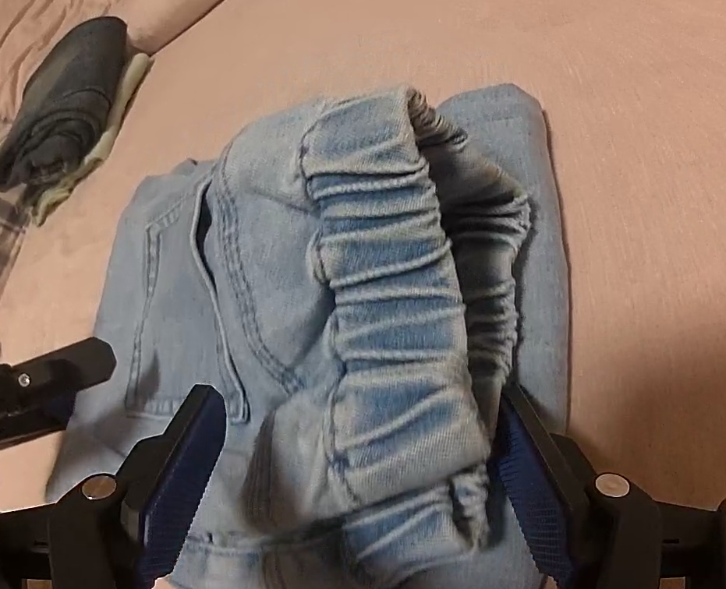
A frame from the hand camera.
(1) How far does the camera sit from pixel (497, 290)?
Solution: 10.9 centimeters.
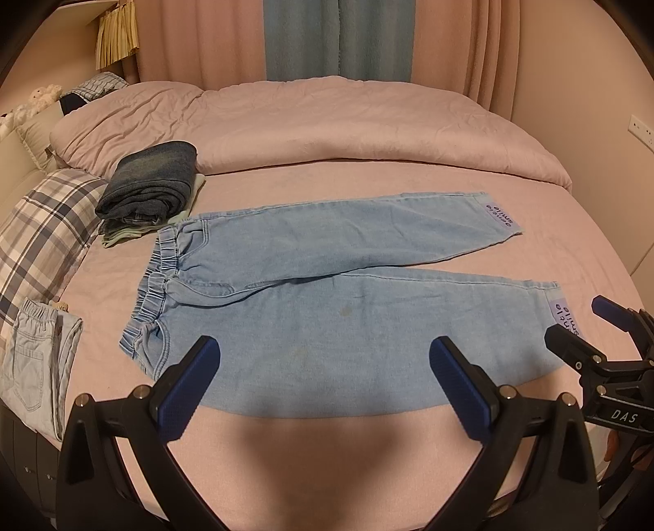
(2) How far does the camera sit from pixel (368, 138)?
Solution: 52.4 centimeters.
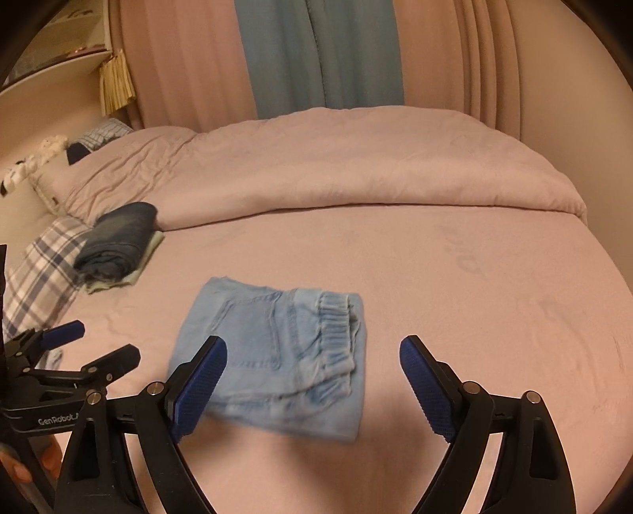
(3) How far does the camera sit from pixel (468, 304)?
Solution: 27.4 centimeters.
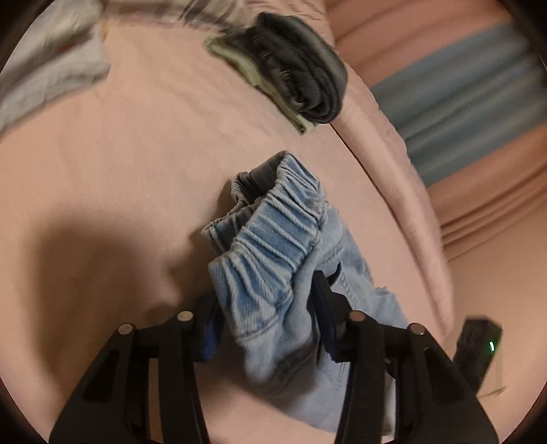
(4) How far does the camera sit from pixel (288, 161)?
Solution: 11.9 centimeters.
